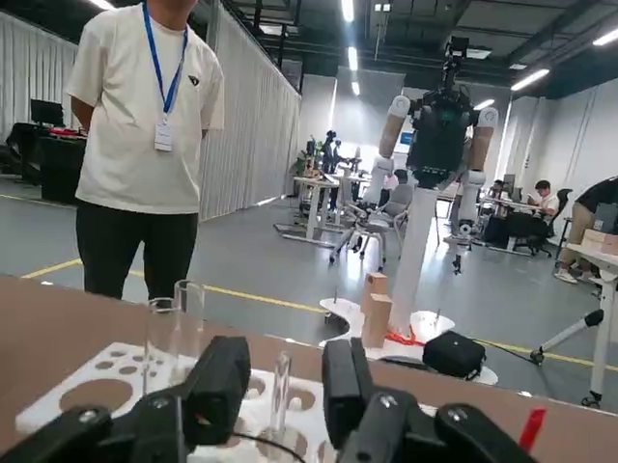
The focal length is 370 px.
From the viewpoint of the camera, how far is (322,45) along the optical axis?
6801mm

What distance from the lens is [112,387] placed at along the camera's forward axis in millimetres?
330

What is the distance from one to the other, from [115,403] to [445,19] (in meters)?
7.035

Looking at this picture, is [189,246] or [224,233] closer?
[189,246]

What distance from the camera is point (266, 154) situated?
689.3 centimetres

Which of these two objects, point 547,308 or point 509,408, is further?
point 547,308

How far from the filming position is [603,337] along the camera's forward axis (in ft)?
5.906

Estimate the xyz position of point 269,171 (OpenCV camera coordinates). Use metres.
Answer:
(-0.818, -1.249, 7.269)

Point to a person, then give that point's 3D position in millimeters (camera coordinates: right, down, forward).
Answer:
[146,125], at (-519, -344, 1163)

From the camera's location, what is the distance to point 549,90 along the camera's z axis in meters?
6.664

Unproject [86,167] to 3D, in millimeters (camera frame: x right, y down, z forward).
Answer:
(-719, -217, 1182)

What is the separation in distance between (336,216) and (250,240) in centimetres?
218.7

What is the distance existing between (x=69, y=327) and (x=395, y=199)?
4429mm

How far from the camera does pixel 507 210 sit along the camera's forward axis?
20.612 feet

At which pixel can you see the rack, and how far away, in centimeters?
(87,386), 32.6 centimeters

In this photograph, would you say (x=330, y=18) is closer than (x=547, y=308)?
No

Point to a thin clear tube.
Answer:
(282, 381)

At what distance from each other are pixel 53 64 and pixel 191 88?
7029 mm

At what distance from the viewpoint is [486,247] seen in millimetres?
6197

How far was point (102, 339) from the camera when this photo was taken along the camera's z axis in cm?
40.2
